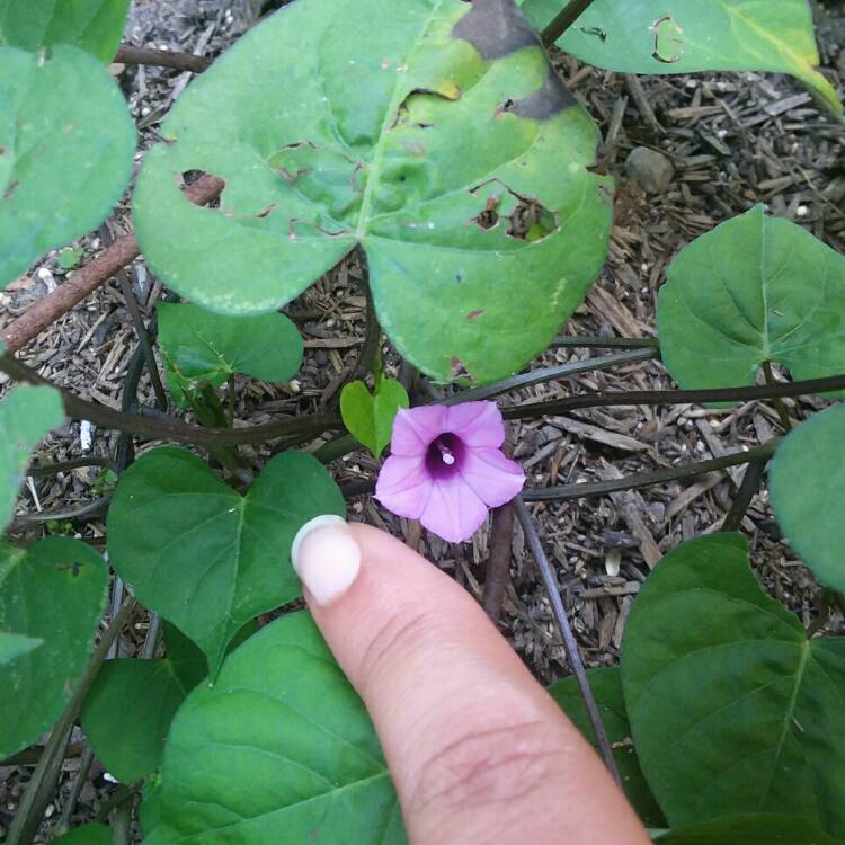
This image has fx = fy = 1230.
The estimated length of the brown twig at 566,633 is 1.9 inches.
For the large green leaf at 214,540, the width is 1.5 inches.
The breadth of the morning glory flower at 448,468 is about 0.9 inches.
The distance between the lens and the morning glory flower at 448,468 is 8.2 inches.
